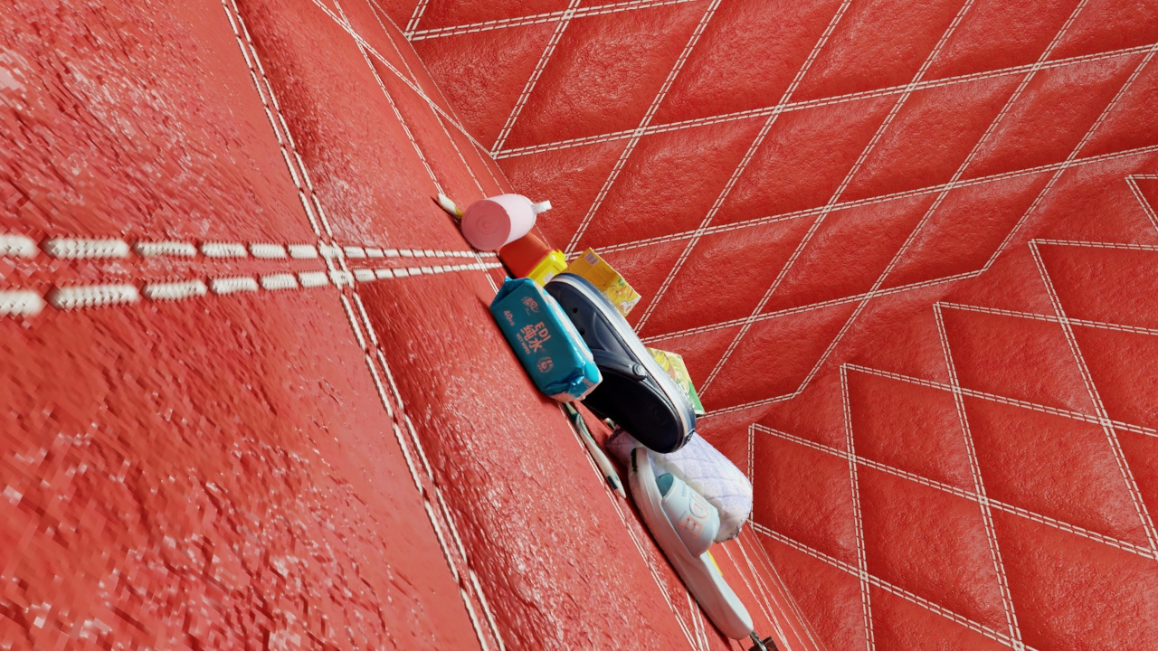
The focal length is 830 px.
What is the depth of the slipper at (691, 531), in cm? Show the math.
Edges: (633, 450), (754, 630)
Physical span across the view ≈ 24.8 cm
Apparent span = sqrt((754 - 633)^2 + (630 - 450)^2) = 217 px
Distance from the camera = focal length * physical span / apparent span = 830 * 24.8 / 217 = 94.9 cm
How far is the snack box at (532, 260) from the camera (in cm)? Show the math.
Edges: (511, 275), (550, 247)
Physical span across the view ≈ 7.3 cm
Apparent span = sqrt((550 - 511)^2 + (275 - 247)^2) = 48 px
Distance from the camera = focal length * physical span / apparent span = 830 * 7.3 / 48 = 126.2 cm
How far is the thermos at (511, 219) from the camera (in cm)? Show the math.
Edges: (469, 244), (550, 201)
Physical span across the view ≈ 12.4 cm
Apparent span = sqrt((550 - 469)^2 + (244 - 201)^2) = 92 px
Distance from the camera = focal length * physical span / apparent span = 830 * 12.4 / 92 = 111.9 cm
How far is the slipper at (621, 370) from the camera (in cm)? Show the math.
Edges: (545, 285), (676, 451)
Physical span across the view ≈ 24.8 cm
Apparent span = sqrt((676 - 545)^2 + (451 - 285)^2) = 211 px
Distance from the camera = focal length * physical span / apparent span = 830 * 24.8 / 211 = 97.6 cm
